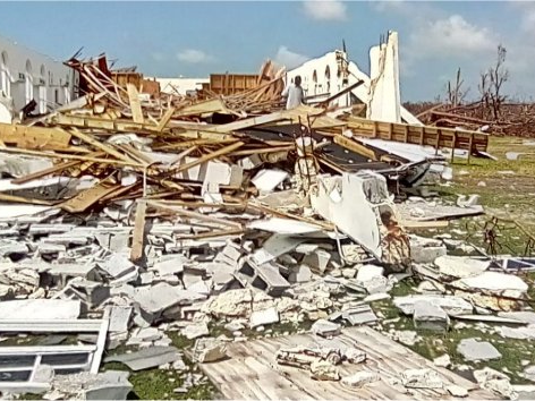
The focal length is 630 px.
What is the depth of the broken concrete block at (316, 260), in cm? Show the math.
Edges: (304, 254), (327, 268)
True span ≈ 22.3 cm
Span in the image = √((327 - 304)² + (268 - 254)²) = 27 px
Depth = focal length · true span / span in the image = 630 · 22.3 / 27 = 520.3 cm
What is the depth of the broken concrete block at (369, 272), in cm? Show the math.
Edges: (355, 277), (384, 270)
True span ≈ 23.7 cm
Span in the image = √((384 - 355)² + (277 - 270)²) = 30 px
Depth = focal length · true span / span in the image = 630 · 23.7 / 30 = 497.7 cm
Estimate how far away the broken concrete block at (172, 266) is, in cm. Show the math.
Edges: (152, 265), (186, 262)
True span ≈ 27.3 cm
Span in the image = √((186 - 152)² + (265 - 262)²) = 34 px
Depth = focal length · true span / span in the image = 630 · 27.3 / 34 = 505.9 cm
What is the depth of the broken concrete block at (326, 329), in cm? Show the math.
Edges: (312, 324), (340, 332)
True span ≈ 18.2 cm
Span in the image = √((340 - 312)² + (332 - 324)²) = 29 px
Depth = focal length · true span / span in the image = 630 · 18.2 / 29 = 395.4 cm
